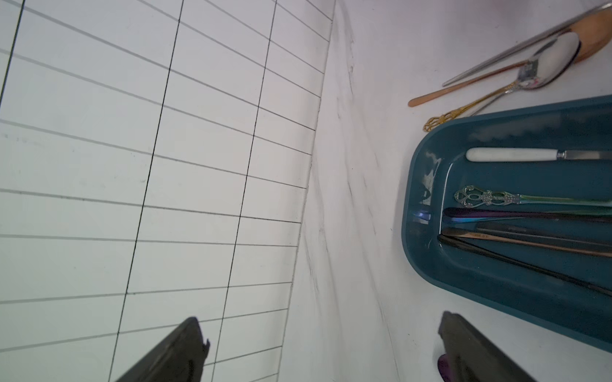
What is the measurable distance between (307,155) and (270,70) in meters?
0.188

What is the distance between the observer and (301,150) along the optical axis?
1.862 feet

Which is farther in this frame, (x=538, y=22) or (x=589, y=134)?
(x=538, y=22)

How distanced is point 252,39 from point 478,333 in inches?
21.95

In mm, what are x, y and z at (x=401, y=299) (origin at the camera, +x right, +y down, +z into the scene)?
(130, 137, 332)

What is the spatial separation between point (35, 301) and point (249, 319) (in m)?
0.319

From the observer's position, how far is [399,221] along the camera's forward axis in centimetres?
34.8

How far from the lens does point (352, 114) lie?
44.6 cm

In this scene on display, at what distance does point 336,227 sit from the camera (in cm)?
44.2

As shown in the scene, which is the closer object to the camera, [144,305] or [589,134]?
[589,134]

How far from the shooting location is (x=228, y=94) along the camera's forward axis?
47.5cm

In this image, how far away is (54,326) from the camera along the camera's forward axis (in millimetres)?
356

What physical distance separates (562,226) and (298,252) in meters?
0.401

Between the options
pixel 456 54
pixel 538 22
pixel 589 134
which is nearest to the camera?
pixel 589 134

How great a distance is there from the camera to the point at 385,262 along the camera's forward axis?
0.359 meters

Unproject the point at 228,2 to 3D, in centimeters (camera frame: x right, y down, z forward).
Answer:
(-14.7, -33.6, 46.5)

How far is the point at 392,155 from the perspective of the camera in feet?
1.216

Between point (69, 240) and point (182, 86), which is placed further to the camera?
point (182, 86)

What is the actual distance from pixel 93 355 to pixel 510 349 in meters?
0.542

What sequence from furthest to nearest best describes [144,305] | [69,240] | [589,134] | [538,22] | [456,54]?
[144,305], [69,240], [456,54], [538,22], [589,134]

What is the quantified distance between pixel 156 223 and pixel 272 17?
444 mm

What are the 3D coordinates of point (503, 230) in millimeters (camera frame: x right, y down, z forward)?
(205, 38, 249)

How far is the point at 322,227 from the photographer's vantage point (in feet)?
1.546
